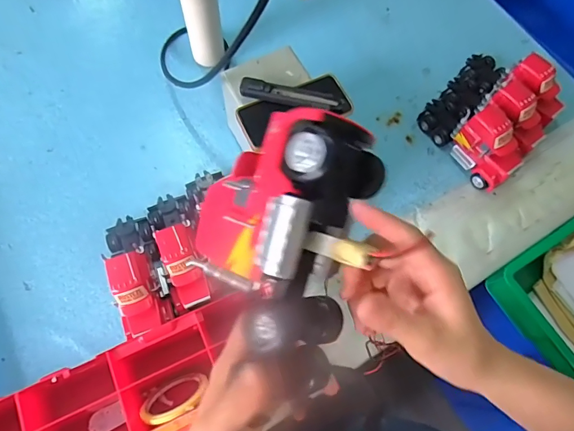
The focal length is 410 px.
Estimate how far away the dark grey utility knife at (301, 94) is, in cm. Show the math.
Opposite edges: (239, 85), (350, 107)
Actual size across the view ≈ 16.8 cm
Apparent size = sqrt((350 - 239)^2 + (107 - 85)^2) = 113 px
Distance = focal length * actual size / apparent size = 410 * 16.8 / 113 = 61.0 cm
